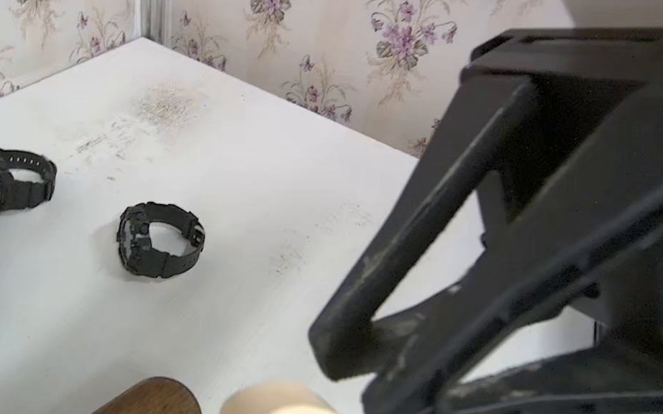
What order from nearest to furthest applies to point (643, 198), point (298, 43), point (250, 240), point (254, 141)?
1. point (643, 198)
2. point (250, 240)
3. point (254, 141)
4. point (298, 43)

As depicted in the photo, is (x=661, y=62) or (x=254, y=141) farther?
(x=254, y=141)

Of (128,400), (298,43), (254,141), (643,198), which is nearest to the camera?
(643,198)

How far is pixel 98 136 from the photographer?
0.55 m

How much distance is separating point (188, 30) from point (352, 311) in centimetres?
80.9

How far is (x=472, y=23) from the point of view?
2.159 feet

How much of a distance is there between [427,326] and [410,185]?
3.6cm

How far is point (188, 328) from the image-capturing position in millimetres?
393

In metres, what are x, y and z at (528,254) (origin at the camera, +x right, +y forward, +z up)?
(0.034, 0.097, -0.008)

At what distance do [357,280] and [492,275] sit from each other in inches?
1.14

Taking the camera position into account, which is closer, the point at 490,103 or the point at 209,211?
the point at 490,103

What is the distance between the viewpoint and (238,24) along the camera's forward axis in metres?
0.78

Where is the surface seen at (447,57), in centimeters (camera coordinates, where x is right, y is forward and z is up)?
(14.7, 69.0, 18.8)

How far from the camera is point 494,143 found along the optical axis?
12.4 cm

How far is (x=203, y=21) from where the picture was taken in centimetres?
79.7

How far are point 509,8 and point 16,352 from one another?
63.4cm

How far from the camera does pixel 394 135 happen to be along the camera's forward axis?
2.518ft

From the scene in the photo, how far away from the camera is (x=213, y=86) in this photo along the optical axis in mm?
697

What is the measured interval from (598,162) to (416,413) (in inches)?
2.19

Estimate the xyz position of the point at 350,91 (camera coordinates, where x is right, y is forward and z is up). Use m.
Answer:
(0.022, 0.761, 0.167)

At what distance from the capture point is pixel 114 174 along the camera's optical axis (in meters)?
0.51

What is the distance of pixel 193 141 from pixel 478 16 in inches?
15.23

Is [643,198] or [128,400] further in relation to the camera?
[128,400]
